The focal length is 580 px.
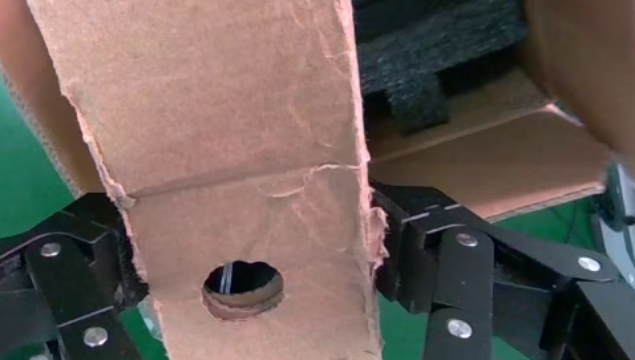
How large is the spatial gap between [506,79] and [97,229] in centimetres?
36.5

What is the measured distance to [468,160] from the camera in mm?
371

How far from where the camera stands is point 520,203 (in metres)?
0.32

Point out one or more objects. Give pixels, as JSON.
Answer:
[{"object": "small cardboard box", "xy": [203, 88]}]

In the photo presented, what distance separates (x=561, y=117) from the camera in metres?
0.38

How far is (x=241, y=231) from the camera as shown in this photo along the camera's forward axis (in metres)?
0.13

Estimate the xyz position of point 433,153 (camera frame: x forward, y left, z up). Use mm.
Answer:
(393, -73, 18)

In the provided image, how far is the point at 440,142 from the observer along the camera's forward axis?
1.323 feet

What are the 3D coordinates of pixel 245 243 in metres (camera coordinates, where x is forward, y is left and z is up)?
(0.128, 0.016, -0.014)

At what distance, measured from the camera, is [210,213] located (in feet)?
0.41

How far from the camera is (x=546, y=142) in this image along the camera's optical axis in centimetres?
35.8

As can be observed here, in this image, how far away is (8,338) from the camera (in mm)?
110

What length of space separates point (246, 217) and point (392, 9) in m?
0.33
